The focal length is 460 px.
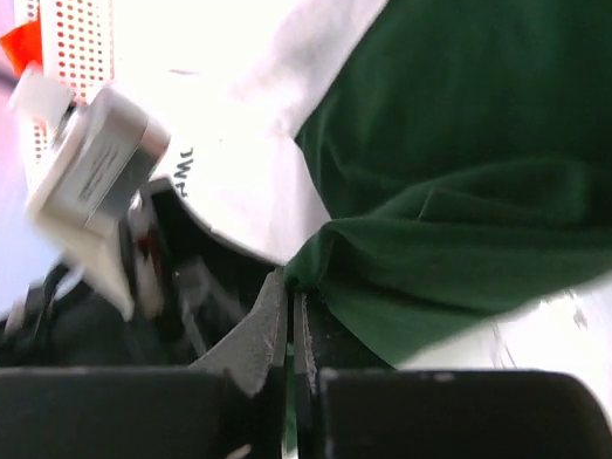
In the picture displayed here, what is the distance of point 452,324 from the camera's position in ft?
0.62

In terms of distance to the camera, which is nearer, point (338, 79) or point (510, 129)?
point (510, 129)

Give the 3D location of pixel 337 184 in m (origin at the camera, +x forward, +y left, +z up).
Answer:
(0.248, -0.017, 0.024)

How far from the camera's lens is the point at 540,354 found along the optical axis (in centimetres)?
18.6

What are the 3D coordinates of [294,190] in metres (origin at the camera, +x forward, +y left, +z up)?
(0.305, 0.008, 0.026)

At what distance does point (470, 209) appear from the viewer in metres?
0.17

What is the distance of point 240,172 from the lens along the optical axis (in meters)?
0.36

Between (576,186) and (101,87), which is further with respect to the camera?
(101,87)

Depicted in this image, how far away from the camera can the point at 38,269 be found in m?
0.79

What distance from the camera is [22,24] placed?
690 mm

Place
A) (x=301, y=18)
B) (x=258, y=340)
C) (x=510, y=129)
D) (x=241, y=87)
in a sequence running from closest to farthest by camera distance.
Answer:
(x=258, y=340)
(x=510, y=129)
(x=301, y=18)
(x=241, y=87)

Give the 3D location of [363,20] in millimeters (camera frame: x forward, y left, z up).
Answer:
(243, -31, 112)

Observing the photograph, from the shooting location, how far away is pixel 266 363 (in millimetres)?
79

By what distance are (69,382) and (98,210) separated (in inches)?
5.47

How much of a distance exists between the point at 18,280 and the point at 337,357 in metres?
0.85

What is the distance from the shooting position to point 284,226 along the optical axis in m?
0.32

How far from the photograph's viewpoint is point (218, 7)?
36.7cm

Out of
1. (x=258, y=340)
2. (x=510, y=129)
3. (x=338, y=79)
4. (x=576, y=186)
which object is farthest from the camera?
(x=338, y=79)

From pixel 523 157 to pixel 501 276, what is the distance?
0.157 feet

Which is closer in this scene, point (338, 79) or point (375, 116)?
point (375, 116)

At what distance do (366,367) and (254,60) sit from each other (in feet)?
0.97

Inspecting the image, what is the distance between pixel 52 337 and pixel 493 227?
177 mm

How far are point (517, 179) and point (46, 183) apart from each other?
0.548 ft
